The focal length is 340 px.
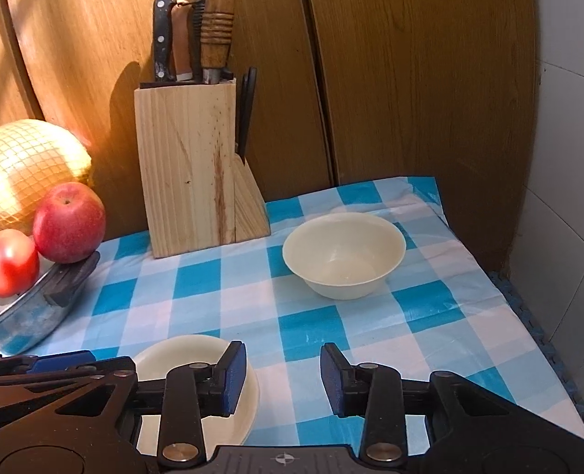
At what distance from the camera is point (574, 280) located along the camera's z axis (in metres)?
0.433

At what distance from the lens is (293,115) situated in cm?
43.3

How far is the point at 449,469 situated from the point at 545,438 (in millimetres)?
25

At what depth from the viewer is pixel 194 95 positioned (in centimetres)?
32.8

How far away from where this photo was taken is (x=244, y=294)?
34.8 cm

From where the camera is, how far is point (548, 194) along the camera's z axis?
0.478 m

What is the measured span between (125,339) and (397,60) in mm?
465

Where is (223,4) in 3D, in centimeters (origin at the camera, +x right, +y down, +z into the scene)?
(-6.3, -22.8, 27.4)

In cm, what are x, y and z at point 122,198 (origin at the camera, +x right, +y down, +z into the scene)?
(-24.4, -6.1, 45.5)

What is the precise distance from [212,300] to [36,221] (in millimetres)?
206

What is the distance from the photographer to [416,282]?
12.76 inches

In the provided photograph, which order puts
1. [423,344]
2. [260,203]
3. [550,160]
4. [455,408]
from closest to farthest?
[455,408] → [423,344] → [260,203] → [550,160]

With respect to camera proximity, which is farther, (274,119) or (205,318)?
(274,119)

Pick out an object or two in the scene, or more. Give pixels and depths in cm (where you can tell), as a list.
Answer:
- cream plate (251, 402)
- tablecloth (239, 291): 35.1 cm

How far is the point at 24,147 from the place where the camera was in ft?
0.922

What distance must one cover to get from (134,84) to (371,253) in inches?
13.64

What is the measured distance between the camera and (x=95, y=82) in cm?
35.7

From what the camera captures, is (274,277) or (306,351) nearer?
(306,351)
